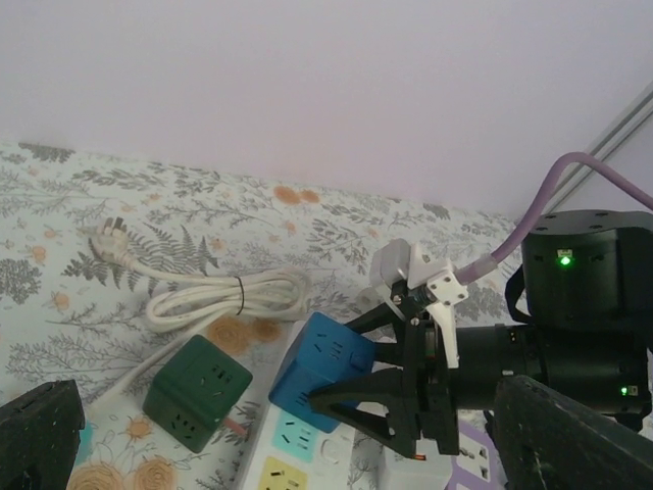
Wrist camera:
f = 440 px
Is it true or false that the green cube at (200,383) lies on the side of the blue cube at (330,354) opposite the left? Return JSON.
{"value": "false"}
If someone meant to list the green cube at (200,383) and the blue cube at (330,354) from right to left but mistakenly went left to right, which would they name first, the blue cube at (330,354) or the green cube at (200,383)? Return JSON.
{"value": "the green cube"}
